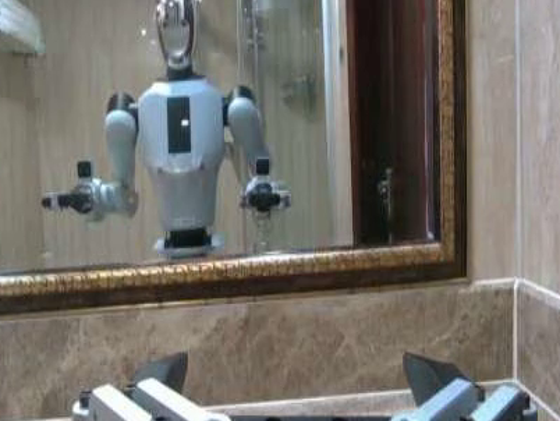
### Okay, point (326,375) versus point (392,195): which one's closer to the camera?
When point (326,375) and point (392,195) are compared by distance to the camera, the closer is point (326,375).

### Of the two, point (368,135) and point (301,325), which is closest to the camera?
Weighing point (368,135) against point (301,325) for camera distance, the nearer is point (301,325).

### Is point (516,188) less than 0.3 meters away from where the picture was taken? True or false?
False

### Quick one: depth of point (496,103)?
Along the camera's viewing axis, point (496,103) is 0.687 meters out.

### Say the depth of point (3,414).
Looking through the camera, point (3,414) is about 0.696 meters away.

